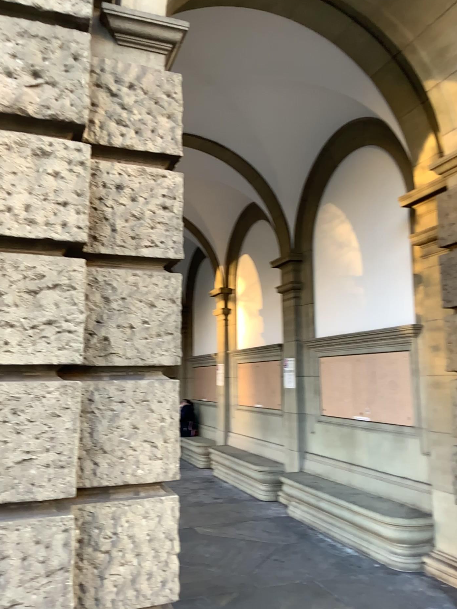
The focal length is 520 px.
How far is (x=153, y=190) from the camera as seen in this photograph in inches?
97.5

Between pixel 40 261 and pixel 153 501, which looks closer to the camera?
pixel 40 261

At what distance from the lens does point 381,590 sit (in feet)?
13.8

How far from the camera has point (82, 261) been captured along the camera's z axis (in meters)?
2.29

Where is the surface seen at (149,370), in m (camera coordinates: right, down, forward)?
(-0.36, 0.30, 2.37)

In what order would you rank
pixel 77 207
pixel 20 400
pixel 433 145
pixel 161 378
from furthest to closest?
pixel 433 145 > pixel 161 378 > pixel 77 207 > pixel 20 400

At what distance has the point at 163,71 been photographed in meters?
2.61

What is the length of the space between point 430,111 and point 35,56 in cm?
338

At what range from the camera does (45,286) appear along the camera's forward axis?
2098 mm

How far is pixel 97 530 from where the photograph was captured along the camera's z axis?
217cm

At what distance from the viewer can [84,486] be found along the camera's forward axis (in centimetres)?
222

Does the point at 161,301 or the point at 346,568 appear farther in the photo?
the point at 346,568

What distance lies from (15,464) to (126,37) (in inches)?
80.2

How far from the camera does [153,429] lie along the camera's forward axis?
7.66ft

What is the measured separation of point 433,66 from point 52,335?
3792 mm

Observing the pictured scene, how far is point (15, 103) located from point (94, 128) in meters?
0.35

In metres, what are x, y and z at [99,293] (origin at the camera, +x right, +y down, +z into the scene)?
(-0.58, -0.05, 2.33)

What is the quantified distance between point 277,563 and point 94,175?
3.94 m

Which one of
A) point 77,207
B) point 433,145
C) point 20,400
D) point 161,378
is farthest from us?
point 433,145

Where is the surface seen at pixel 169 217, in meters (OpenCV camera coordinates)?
(-0.28, -0.42, 2.48)

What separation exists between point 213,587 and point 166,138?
3.60 m

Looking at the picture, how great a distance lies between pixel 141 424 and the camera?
7.61ft

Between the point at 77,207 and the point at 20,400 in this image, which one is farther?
the point at 77,207
